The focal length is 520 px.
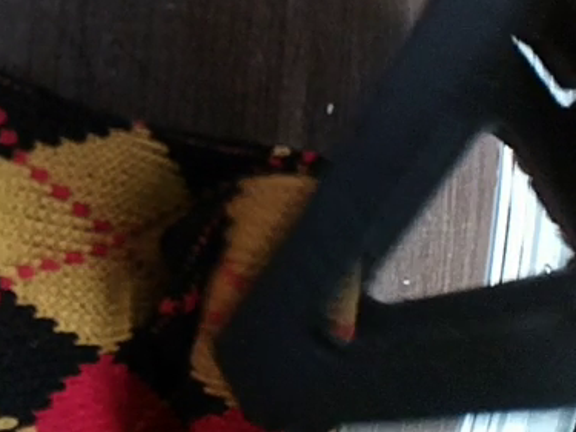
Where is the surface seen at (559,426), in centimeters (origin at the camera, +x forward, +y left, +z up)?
(46.9, -29.1, -22.1)

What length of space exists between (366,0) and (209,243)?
0.263ft

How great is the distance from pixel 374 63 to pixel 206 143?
0.06 m

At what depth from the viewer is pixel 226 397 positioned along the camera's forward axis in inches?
2.77

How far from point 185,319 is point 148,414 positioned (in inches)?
0.65

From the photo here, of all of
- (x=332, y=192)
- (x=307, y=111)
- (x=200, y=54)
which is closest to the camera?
(x=332, y=192)

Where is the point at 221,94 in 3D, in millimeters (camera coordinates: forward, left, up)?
(90, 12, 22)

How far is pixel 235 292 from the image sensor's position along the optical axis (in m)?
0.07

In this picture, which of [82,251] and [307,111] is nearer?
[82,251]

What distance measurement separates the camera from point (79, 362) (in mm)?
64

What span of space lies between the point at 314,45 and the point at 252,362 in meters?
0.07

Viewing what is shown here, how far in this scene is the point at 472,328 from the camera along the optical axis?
0.176ft

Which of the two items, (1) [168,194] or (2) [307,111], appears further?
(2) [307,111]

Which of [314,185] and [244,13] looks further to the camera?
[244,13]

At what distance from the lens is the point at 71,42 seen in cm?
6.7

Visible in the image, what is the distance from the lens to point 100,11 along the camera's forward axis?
0.07m

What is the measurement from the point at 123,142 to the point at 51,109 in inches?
0.47

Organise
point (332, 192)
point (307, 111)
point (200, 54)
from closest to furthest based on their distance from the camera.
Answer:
point (332, 192) < point (200, 54) < point (307, 111)

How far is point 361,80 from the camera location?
0.401 ft

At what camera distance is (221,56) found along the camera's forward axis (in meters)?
0.09

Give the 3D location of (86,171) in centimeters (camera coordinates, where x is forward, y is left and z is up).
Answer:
(6.6, 2.7, 0.6)

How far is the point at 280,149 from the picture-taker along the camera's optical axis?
0.10 metres
